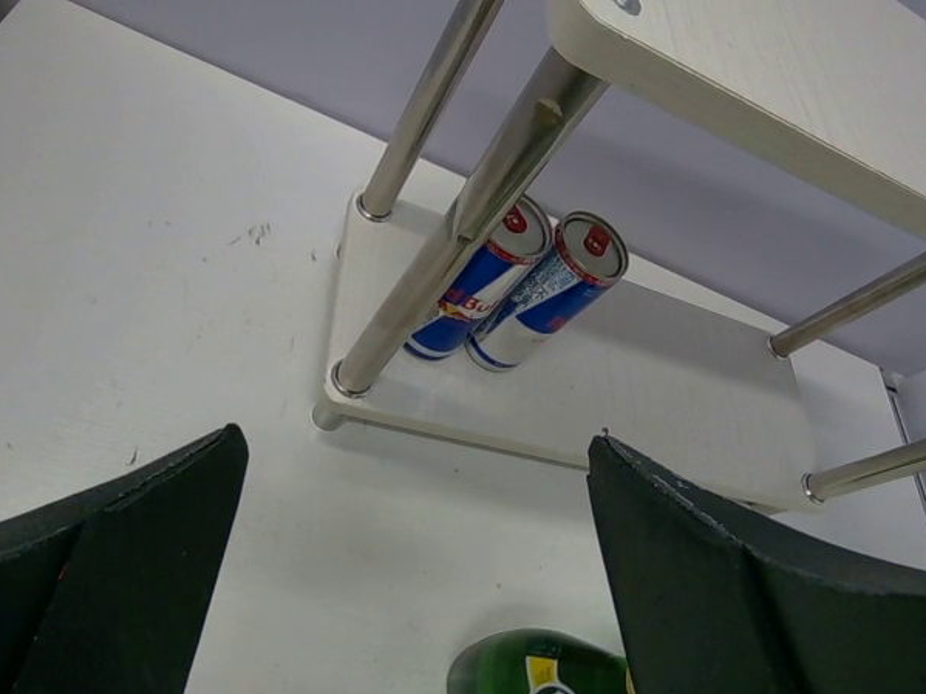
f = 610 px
- lateral delta fingertips to the shelf leg near x=558, y=93
Tell me briefly.
- Roughly 4.7 centimetres right for the shelf leg near x=558, y=93.
- In which direction and by how much should the end effector translate sideways to align with the green bottle near x=524, y=683? Tell me briefly.
- Around 5.5 centimetres right.
- Find the distance between the green bottle near x=524, y=683 and the camera. Tell me briefly.
- Estimated at 34.2 centimetres.
- Along the approach direction, how far must the gripper still advance to reach the shelf leg near x=558, y=93? Tell me briefly.
- Approx. 13.4 centimetres.
